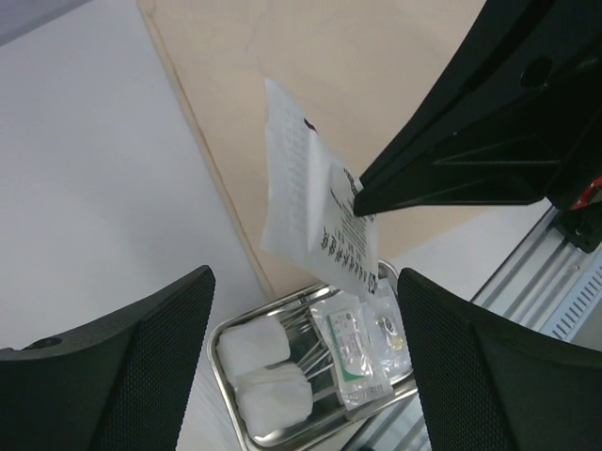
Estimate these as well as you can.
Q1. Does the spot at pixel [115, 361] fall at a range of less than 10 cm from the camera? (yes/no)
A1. yes

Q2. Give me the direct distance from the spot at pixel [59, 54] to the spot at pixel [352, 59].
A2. around 42.8 cm

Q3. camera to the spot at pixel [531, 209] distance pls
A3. around 54.7 cm

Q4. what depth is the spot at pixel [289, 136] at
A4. around 11.6 cm

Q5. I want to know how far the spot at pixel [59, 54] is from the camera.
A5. around 51.6 cm

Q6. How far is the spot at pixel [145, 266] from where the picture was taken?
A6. around 45.1 cm

